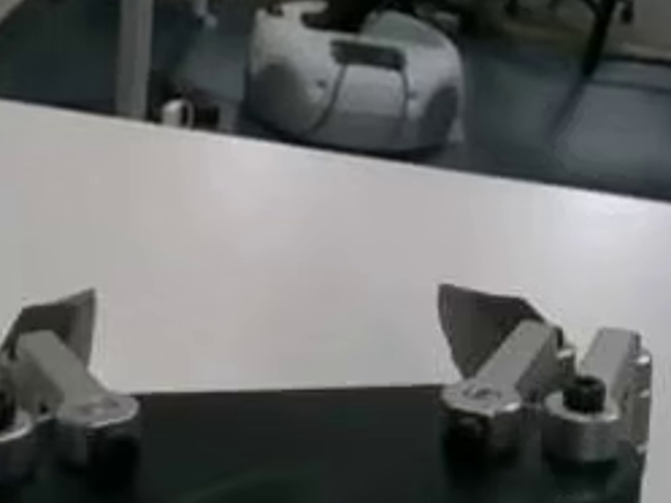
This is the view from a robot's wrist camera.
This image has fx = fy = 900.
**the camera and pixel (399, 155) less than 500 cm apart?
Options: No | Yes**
Yes

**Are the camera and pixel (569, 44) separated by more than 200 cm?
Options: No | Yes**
Yes

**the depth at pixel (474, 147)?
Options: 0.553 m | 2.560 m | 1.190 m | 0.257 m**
2.560 m

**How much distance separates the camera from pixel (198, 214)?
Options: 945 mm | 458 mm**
458 mm

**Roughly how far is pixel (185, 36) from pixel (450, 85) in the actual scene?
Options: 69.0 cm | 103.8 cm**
103.8 cm

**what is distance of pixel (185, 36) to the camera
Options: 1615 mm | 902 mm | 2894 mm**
2894 mm

